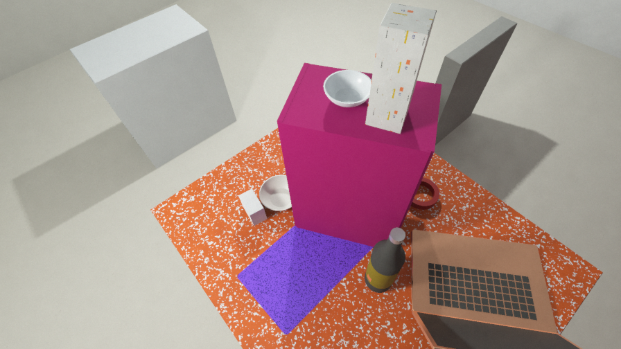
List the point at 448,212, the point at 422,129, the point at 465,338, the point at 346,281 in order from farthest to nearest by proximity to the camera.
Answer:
1. the point at 448,212
2. the point at 346,281
3. the point at 465,338
4. the point at 422,129

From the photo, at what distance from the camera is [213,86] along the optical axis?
2.213 meters

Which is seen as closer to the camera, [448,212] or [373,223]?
[373,223]

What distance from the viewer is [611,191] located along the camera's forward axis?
209.8cm

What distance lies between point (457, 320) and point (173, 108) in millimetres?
1949

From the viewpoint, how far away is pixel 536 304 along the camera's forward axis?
859 mm

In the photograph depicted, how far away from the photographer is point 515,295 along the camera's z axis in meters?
0.873

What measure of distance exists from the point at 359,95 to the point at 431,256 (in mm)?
539

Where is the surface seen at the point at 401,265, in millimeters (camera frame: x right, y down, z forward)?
(206, 206, 750)

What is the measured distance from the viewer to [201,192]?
1.105 m

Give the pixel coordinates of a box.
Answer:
[398, 64]

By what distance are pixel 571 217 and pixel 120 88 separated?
2722mm

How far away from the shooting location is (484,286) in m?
0.888

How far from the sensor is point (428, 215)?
1.027 metres

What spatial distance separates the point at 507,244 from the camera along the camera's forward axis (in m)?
0.952

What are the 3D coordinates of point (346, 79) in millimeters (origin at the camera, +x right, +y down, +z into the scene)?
(74, -193, 675)

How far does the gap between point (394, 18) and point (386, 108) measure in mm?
150

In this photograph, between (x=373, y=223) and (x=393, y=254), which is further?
(x=373, y=223)

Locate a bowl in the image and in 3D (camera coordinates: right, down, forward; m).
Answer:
(347, 88), at (0.076, -0.176, 0.676)
